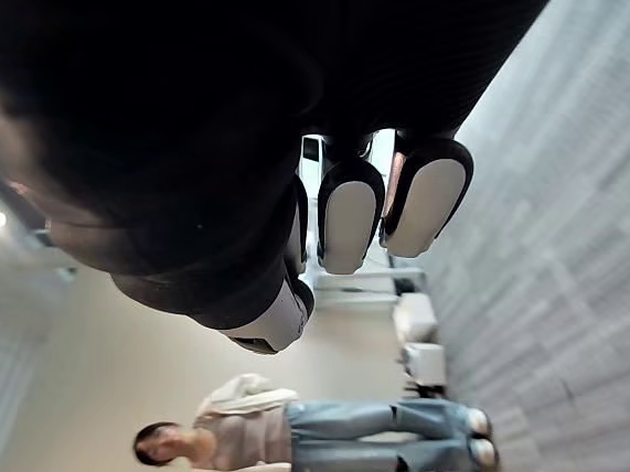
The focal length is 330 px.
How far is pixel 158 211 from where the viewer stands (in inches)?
2.36

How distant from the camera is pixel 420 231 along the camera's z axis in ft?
0.356

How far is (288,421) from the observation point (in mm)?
1376

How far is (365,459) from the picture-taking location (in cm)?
132.1

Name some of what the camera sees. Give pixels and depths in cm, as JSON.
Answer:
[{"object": "person", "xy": [311, 437], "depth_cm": 136.1}]

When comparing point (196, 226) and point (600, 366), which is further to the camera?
point (600, 366)

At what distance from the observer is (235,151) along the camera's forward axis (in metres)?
0.062

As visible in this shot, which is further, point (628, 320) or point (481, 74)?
point (628, 320)

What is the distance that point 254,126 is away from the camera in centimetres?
6.2

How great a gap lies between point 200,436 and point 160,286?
1549 millimetres

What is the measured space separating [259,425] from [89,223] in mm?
1547

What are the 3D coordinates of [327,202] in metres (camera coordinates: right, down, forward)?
(0.003, -0.009, 0.093)

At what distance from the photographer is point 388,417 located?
4.679 feet

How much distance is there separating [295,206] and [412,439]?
1.724 m

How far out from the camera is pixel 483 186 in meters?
1.188

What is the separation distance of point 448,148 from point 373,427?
62.13 inches

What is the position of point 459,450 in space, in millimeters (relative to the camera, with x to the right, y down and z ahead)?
(582, 868, 1354)
